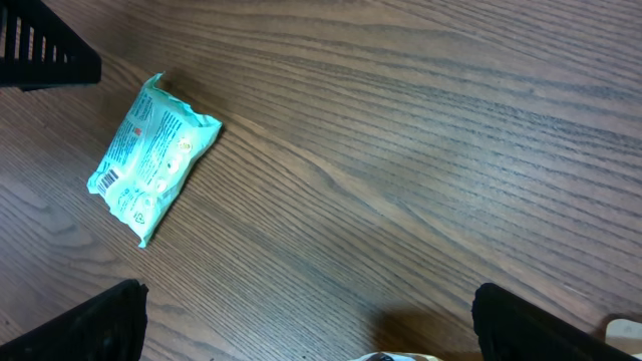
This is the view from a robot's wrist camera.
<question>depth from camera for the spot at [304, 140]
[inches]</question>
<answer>10 inches.</answer>
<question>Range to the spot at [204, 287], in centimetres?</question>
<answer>27 centimetres.</answer>
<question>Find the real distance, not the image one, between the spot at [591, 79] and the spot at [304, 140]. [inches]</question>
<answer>7 inches.</answer>
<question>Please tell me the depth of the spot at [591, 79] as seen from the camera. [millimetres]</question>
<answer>198 millimetres.</answer>
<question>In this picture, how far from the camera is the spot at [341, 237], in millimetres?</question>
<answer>236 millimetres.</answer>
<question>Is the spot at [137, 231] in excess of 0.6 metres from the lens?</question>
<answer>No.</answer>
